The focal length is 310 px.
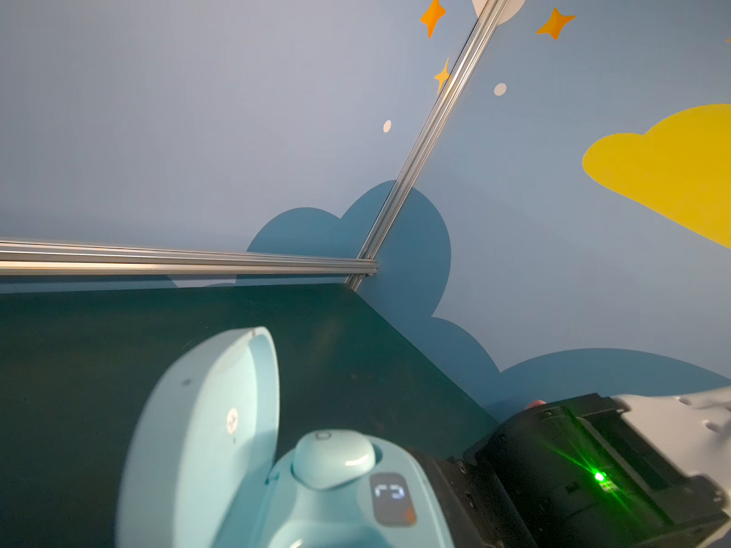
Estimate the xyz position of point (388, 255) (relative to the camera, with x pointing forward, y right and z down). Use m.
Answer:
(0.872, 0.059, -0.044)

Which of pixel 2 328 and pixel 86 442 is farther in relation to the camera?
pixel 2 328

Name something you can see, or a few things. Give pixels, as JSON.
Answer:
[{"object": "open blue case", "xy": [203, 426]}, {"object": "matching bud", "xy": [333, 458]}]

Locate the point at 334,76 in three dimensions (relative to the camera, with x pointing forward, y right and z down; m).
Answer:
(0.538, -0.056, -0.309)

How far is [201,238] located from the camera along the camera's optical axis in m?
0.513

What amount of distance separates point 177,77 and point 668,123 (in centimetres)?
78.8

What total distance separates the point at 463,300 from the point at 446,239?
145 mm

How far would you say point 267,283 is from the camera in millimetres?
670

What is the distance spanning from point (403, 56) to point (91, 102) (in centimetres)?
51.8

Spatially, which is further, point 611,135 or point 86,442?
point 611,135

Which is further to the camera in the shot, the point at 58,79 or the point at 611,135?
the point at 611,135

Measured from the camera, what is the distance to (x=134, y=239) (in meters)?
0.437

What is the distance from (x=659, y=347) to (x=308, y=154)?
72.7 cm

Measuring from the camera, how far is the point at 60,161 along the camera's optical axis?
0.341m

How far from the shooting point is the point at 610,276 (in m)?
0.636

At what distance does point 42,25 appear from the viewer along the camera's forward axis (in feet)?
0.944

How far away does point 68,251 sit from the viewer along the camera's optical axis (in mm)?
351

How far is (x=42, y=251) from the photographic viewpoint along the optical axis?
0.331 metres
